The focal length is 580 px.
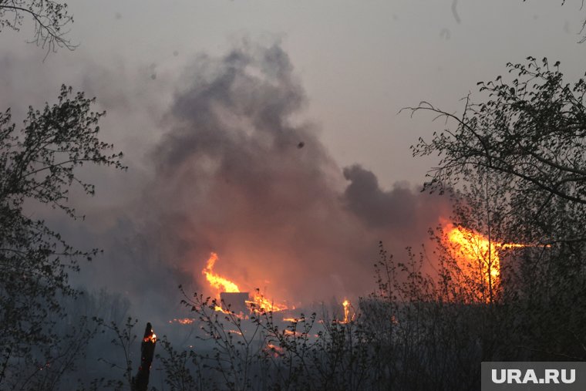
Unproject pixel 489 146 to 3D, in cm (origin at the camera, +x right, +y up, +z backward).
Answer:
(326, 81, -961)

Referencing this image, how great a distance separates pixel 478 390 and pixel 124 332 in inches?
309

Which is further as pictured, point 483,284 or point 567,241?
point 483,284

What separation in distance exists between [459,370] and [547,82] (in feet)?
22.8

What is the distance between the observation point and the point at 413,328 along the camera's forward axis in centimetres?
1335

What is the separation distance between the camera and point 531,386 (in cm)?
1268

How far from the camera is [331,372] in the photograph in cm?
1146

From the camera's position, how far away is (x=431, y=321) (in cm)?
1360

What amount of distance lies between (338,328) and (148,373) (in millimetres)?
4132

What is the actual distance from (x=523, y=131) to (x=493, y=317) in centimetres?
519

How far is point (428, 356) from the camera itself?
42.6ft

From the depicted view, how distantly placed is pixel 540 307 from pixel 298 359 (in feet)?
15.7

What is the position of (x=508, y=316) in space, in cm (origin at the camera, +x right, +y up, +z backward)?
(475, -267, -1273)

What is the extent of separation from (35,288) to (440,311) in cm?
1000

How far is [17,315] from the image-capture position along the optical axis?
575 inches

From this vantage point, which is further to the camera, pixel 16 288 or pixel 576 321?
pixel 16 288

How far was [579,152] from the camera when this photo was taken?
991 centimetres

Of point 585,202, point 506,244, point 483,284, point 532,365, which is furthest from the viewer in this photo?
point 483,284

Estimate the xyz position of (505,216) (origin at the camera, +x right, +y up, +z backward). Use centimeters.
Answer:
(371, -36, -1008)

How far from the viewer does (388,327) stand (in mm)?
13305

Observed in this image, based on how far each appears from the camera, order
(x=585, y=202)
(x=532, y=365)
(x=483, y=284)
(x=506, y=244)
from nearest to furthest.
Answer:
1. (x=585, y=202)
2. (x=506, y=244)
3. (x=532, y=365)
4. (x=483, y=284)

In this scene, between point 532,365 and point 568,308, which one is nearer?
point 568,308

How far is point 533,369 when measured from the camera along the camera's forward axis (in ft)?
41.9
